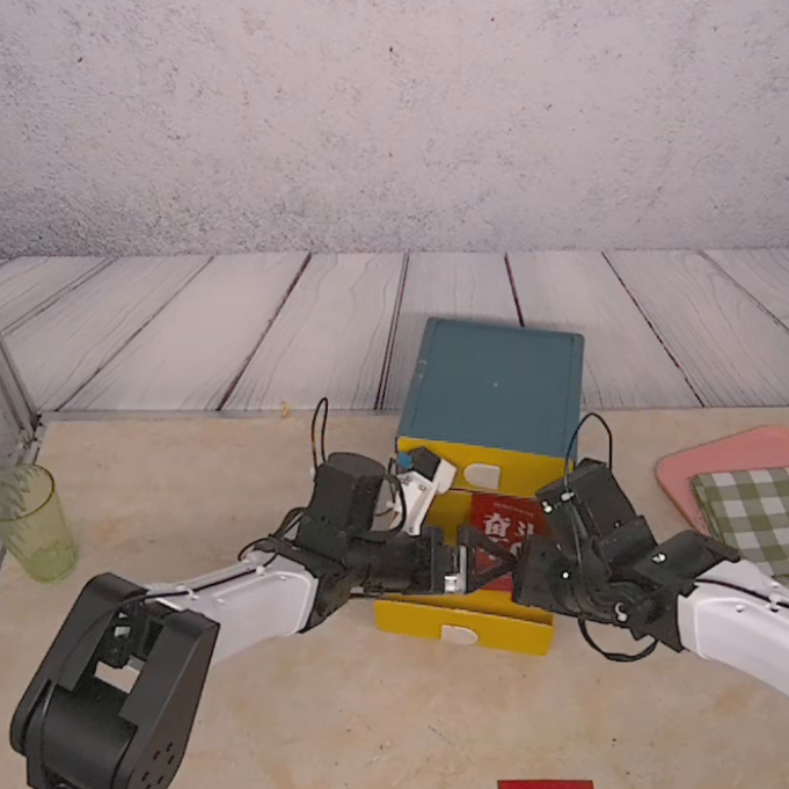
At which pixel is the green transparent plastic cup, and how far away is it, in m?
(48, 554), 1.036 m
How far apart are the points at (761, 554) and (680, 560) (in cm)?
49.0
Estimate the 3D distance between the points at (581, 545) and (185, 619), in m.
0.319
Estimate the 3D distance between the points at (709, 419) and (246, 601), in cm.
84.8
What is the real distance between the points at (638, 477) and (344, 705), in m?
0.495
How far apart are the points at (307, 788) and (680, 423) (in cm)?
72.5
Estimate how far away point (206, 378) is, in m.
1.228
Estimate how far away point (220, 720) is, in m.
0.948
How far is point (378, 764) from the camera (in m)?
0.914
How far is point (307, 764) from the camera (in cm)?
90.9
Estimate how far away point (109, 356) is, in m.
1.202
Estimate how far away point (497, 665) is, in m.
0.987
